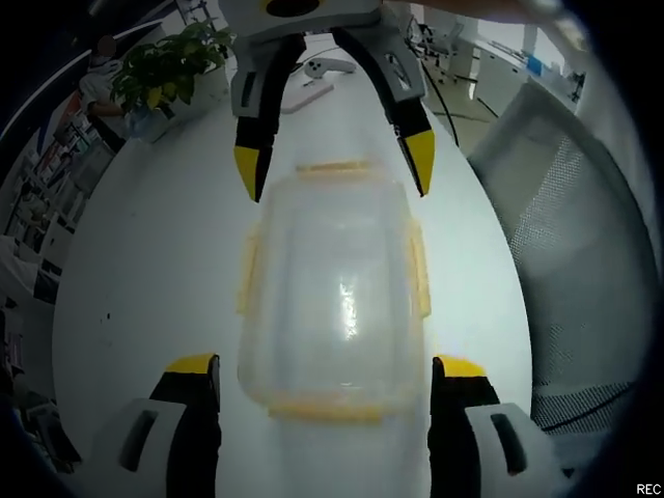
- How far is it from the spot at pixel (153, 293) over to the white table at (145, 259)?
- 68 mm
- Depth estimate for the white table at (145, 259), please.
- 252 mm
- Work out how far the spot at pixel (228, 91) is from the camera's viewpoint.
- 436 mm
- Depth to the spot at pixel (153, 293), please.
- 226 mm
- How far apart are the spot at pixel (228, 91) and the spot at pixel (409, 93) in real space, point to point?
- 594 mm
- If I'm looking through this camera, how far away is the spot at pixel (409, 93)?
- 99 mm
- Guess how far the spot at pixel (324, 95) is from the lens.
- 371 mm
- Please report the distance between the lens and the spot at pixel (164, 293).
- 223 mm
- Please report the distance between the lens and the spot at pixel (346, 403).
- 157 mm
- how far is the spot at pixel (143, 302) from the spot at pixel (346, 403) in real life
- 288 mm
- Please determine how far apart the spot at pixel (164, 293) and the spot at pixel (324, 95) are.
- 460 mm
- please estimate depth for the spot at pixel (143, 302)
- 222 mm
